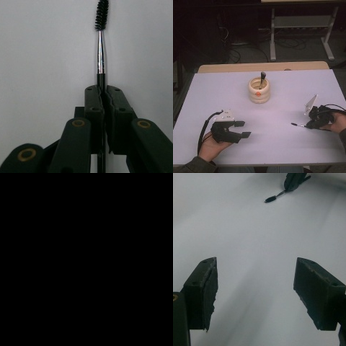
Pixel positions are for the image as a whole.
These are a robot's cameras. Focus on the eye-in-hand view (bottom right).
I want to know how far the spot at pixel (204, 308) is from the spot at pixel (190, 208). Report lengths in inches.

~8.0 inches

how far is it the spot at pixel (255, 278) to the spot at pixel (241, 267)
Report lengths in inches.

~0.9 inches

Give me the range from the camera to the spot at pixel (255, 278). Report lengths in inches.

~7.5 inches

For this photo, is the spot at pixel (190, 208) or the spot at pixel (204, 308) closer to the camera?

The spot at pixel (204, 308)

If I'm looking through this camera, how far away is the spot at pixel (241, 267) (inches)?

~7.6 inches

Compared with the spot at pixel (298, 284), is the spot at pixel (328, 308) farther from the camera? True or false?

False

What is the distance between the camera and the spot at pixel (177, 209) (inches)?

~8.6 inches

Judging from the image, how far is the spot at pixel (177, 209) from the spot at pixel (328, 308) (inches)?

~9.1 inches

